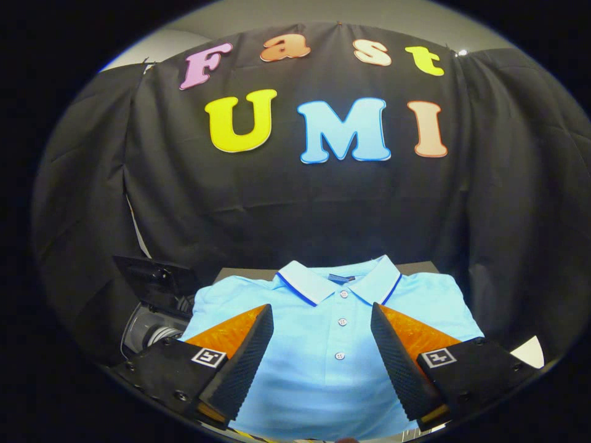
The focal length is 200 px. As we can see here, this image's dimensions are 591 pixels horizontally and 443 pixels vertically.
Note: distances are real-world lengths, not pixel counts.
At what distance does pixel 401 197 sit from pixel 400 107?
1.463 ft

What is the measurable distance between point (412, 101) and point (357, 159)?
397 mm

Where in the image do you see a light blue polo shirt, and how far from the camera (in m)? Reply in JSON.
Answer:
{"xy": [328, 320], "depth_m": 0.190}

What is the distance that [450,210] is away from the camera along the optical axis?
69.8 cm

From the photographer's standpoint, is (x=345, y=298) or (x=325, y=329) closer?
(x=325, y=329)

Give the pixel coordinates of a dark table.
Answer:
[420,266]

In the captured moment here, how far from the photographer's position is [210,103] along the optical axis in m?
0.702

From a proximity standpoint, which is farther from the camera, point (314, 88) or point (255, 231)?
point (255, 231)

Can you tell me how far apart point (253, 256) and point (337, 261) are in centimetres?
40.3

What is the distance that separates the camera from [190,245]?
0.908 metres

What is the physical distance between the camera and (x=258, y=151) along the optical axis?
787 mm

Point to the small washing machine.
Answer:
(158, 317)

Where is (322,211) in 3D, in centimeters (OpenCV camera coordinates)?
(11.3, -4.6, 83.5)

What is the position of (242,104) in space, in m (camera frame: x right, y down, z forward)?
(-0.252, -0.577, 0.712)

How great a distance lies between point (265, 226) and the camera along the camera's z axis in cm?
88.9

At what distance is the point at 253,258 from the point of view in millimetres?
947

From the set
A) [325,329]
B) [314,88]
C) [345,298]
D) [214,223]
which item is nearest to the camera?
[325,329]

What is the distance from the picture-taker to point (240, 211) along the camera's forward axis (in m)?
0.871

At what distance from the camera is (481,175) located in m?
0.548

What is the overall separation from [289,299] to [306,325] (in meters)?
0.050
